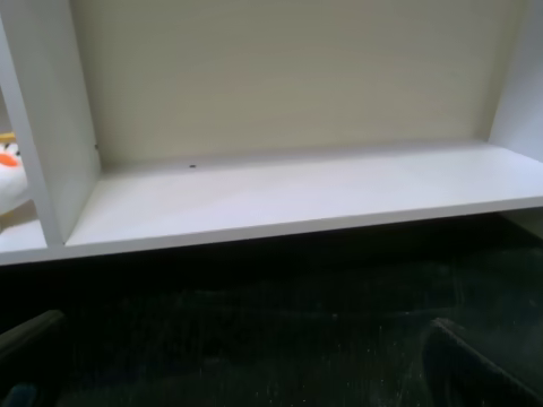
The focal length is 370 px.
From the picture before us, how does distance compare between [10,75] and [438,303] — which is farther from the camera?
[438,303]

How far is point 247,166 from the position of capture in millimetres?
443

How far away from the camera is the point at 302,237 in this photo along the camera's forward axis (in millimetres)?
473

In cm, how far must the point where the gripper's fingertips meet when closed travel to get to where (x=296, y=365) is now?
22.3

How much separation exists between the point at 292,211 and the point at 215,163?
0.503 ft

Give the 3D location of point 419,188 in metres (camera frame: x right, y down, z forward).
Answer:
(0.152, -0.016, 0.393)

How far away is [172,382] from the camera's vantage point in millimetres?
279

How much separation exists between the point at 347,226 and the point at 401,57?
26.7 centimetres

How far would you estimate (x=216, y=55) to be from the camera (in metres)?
0.425

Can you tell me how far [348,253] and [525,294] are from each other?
174 millimetres

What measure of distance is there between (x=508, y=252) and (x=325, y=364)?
0.926 ft

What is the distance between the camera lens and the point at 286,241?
46.5 cm

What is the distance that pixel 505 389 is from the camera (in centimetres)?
7.2

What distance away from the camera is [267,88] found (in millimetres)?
457

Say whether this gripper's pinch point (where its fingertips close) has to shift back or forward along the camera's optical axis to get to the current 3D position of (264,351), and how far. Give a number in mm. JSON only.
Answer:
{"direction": "forward", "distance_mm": 210}

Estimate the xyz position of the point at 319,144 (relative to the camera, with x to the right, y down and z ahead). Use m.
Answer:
(0.064, -0.080, 0.508)

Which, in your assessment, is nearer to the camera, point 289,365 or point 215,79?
point 289,365

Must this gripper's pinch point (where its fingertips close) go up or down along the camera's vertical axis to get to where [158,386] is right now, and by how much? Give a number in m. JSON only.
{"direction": "down", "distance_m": 0.109}

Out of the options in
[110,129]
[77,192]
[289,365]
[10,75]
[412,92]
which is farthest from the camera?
[412,92]

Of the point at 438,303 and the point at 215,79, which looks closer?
the point at 438,303

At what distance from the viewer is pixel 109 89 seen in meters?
0.412

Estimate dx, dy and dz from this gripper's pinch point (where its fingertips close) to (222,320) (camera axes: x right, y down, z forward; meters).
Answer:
(-0.040, 0.077, 0.242)

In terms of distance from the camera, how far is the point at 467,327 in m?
0.337

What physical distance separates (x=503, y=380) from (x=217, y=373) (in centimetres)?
25.0

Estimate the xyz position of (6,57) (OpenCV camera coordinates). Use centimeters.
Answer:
(-17.0, -9.4, 22.5)

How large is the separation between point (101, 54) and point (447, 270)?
1.456 ft

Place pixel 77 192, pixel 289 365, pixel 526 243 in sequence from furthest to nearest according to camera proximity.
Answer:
1. pixel 526 243
2. pixel 77 192
3. pixel 289 365
